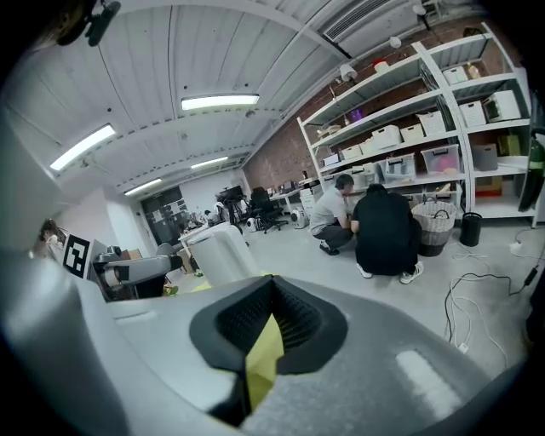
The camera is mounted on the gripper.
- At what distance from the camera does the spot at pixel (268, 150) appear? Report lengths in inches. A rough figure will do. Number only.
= 149
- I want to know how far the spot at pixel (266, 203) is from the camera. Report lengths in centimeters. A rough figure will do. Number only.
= 325
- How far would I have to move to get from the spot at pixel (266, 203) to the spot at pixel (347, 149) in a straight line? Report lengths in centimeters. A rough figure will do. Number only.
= 220
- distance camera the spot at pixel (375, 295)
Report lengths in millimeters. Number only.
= 726
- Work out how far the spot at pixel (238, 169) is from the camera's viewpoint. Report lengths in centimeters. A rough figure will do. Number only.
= 527
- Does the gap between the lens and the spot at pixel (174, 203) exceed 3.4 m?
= Yep
